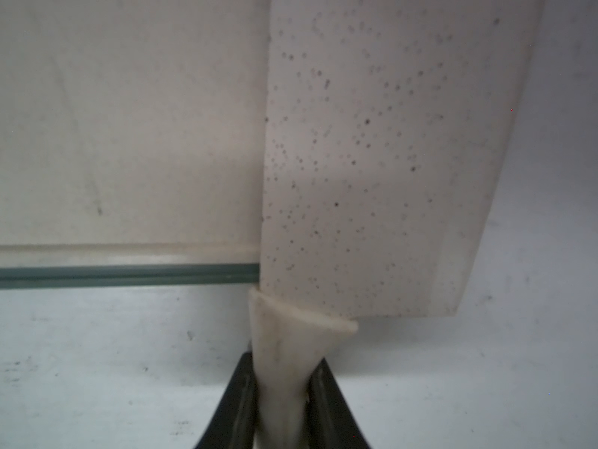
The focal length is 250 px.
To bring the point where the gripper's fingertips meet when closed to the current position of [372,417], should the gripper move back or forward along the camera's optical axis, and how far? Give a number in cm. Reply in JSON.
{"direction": "forward", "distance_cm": 2.5}

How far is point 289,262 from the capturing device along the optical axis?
0.241 feet

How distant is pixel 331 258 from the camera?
0.249 feet

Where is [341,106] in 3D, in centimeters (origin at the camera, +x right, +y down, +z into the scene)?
(1.0, -2.8, 6.4)

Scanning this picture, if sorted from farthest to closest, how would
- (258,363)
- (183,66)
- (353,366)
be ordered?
(353,366)
(258,363)
(183,66)

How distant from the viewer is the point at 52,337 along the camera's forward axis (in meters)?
0.081

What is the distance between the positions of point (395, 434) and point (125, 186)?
5.98 inches

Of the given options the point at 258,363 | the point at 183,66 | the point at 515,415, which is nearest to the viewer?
the point at 183,66

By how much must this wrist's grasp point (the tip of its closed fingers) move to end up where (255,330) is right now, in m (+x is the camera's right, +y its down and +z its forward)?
(-0.005, -0.019, -0.016)

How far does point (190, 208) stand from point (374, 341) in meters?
0.086

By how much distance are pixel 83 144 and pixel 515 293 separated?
0.152 meters

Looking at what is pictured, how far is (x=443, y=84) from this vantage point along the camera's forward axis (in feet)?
0.226

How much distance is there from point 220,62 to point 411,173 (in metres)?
0.057

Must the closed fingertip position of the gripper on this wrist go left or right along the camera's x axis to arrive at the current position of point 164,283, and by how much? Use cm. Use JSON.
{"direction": "left", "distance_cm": 3.6}

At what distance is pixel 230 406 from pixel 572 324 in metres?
0.140

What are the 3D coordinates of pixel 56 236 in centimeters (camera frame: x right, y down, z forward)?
(-6.9, 0.3, 6.5)

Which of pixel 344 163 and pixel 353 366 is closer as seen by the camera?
pixel 344 163

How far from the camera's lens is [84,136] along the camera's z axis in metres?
0.058

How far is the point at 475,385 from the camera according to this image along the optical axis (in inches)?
4.72

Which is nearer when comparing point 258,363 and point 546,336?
point 258,363

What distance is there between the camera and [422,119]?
2.76 inches

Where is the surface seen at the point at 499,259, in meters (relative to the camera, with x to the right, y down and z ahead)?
(0.072, 0.012, 0.099)

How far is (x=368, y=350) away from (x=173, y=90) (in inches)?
4.30

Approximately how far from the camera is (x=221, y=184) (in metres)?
0.069

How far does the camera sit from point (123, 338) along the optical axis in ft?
0.283

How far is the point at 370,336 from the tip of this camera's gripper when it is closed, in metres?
0.039

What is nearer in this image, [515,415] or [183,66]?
[183,66]
